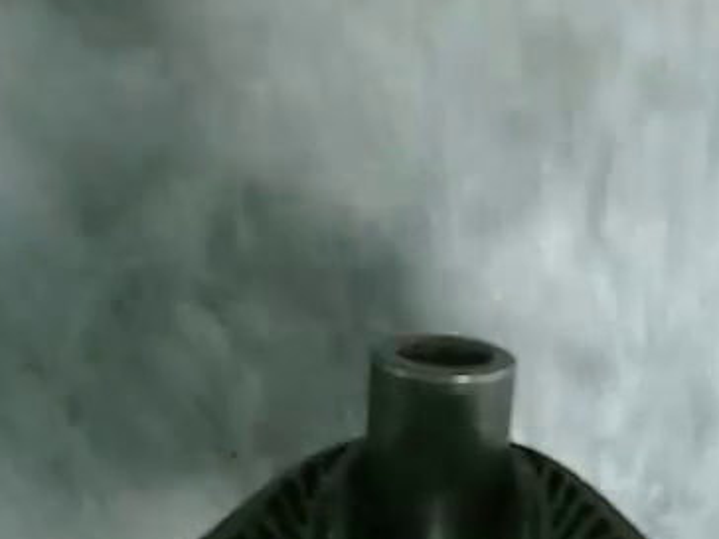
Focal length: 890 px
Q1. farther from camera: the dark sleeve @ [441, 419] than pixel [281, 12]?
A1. No

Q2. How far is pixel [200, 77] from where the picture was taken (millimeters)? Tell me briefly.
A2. That's 160 mm.

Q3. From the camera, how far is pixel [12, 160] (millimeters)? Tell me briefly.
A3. Estimated at 157 mm.

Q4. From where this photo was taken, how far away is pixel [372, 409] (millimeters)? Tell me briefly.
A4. That's 109 mm.

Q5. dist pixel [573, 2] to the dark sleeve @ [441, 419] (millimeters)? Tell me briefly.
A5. Straight line: 96 mm.

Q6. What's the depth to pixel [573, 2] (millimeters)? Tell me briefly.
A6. Close to 164 mm.

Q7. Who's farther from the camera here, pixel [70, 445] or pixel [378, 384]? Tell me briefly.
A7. Pixel [70, 445], it's more distant.

